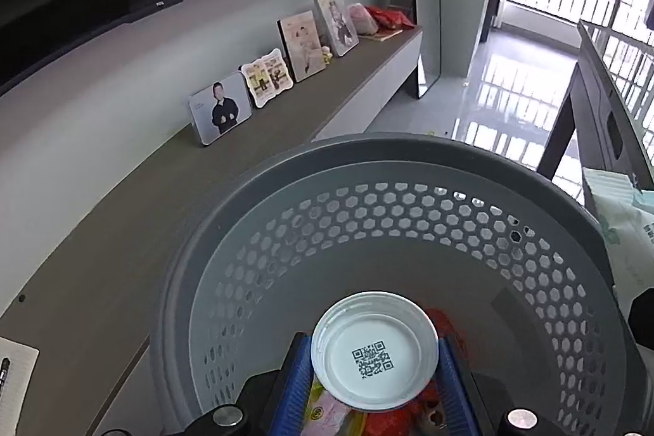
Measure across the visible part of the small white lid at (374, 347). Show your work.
Physical size: about 3.8 cm
Edge pixels: (374, 291), (374, 411)
Size in the image = 411 - 291 = 120 px
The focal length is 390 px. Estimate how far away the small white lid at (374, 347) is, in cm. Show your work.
Distance from the camera = focal length * physical size / size in the image = 390 * 3.8 / 120 = 12.3 cm
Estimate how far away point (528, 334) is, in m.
0.279
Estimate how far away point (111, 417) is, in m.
0.401
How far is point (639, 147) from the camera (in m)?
0.270
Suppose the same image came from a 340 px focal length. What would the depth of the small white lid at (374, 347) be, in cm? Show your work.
Distance from the camera = focal length * physical size / size in the image = 340 * 3.8 / 120 = 10.8 cm
